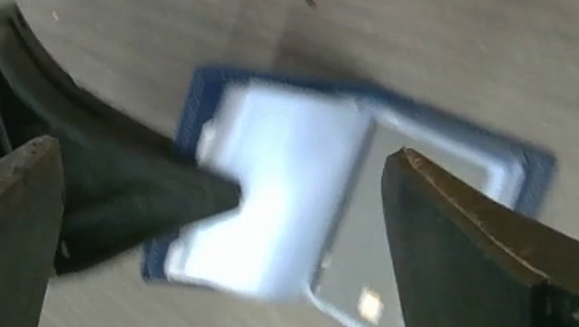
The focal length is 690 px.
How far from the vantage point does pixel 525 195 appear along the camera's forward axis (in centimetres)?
27.5

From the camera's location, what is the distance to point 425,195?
12.1 cm

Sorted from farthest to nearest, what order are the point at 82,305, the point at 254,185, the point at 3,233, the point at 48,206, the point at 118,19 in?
the point at 82,305
the point at 118,19
the point at 254,185
the point at 48,206
the point at 3,233

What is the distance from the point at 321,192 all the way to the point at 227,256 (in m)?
0.049

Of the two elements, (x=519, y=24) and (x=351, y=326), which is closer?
(x=519, y=24)

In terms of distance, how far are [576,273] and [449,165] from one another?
20.3cm

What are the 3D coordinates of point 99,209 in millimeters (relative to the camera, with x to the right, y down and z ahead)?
(-73, 17, 262)

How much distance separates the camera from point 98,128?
249 millimetres

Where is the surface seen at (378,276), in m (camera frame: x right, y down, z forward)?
(0.038, 0.048, 0.313)

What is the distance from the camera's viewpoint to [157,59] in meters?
0.354

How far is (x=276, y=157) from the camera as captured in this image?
11.14 inches

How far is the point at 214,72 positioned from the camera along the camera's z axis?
0.880 ft

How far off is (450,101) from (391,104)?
2.4 cm

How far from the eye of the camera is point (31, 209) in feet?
0.410

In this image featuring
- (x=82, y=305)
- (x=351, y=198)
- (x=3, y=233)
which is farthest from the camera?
(x=82, y=305)

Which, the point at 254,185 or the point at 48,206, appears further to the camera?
the point at 254,185

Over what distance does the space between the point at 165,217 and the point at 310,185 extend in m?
0.064

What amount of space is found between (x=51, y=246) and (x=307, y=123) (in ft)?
0.502

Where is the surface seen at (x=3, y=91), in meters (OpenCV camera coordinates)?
(-0.101, -0.025, 0.235)

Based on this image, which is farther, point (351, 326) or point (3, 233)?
point (351, 326)

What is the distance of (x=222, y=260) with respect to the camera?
302mm

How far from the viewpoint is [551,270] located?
8.4cm

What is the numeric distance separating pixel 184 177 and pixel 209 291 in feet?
0.404
